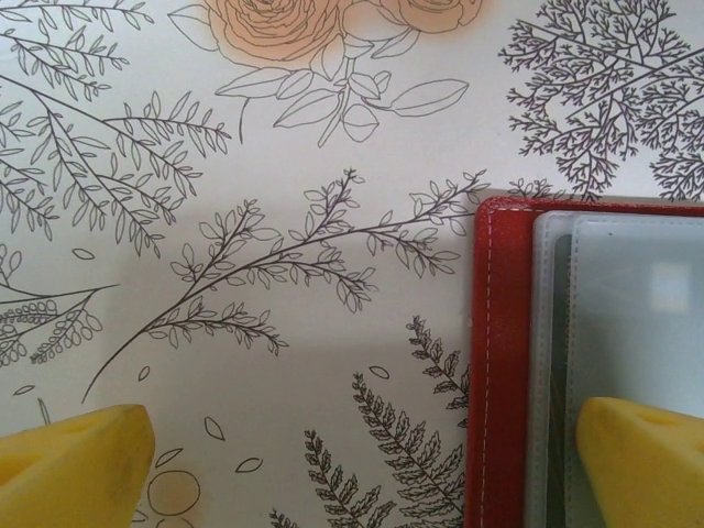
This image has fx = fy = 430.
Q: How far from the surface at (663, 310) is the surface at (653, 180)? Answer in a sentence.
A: The distance separating the surface at (653, 180) and the surface at (663, 310) is roughly 3.3 cm.
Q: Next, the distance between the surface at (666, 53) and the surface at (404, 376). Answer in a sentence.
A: The Euclidean distance from the surface at (666, 53) to the surface at (404, 376) measures 10.7 cm.
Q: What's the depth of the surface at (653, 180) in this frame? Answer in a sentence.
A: The z-distance from the camera to the surface at (653, 180) is 10.7 cm.
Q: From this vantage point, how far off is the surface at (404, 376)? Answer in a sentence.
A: The surface at (404, 376) has a depth from the camera of 10.5 cm.
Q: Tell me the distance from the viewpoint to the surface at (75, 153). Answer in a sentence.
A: The distance between the lens and the surface at (75, 153) is 10.9 cm.
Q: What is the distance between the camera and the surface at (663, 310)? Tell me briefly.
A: The depth of the surface at (663, 310) is 10.0 cm.
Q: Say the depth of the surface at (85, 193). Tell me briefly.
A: The depth of the surface at (85, 193) is 10.8 cm.
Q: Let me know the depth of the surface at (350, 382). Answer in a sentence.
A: The camera's distance to the surface at (350, 382) comes out to 10.5 cm.
